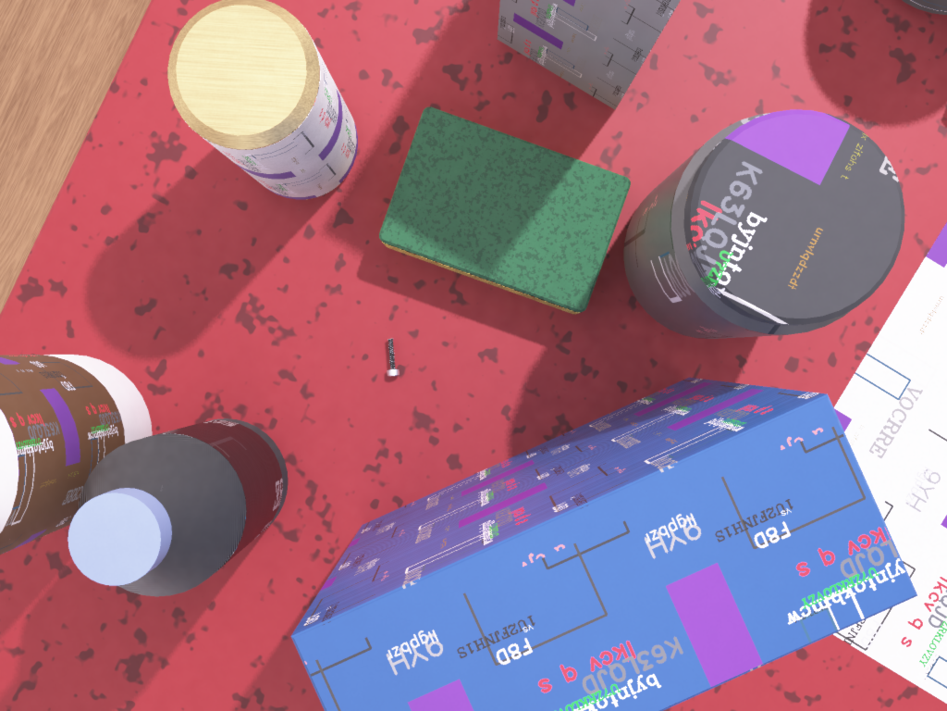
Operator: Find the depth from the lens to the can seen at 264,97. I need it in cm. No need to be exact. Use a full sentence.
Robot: In camera coordinates, the can seen at 264,97 has a depth of 38 cm.
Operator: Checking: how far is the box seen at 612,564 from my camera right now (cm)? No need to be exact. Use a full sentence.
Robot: Measured from the camera, the box seen at 612,564 is 31 cm away.
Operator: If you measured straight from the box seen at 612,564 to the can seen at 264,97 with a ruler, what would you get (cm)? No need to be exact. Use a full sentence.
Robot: The box seen at 612,564 and the can seen at 264,97 sit about 20 cm from each other.
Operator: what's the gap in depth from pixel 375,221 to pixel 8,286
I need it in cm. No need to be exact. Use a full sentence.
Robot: The depth of pixel 8,286 exceeds that of pixel 375,221 by 80 cm.
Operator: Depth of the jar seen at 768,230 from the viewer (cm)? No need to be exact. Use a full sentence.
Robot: The jar seen at 768,230 lies at roughly 36 cm from the camera.
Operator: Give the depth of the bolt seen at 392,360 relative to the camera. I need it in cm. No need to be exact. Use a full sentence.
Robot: The depth at the bolt seen at 392,360 is 51 cm.
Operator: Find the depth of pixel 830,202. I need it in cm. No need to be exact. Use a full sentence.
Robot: Pixel 830,202 is at a depth of 36 cm.
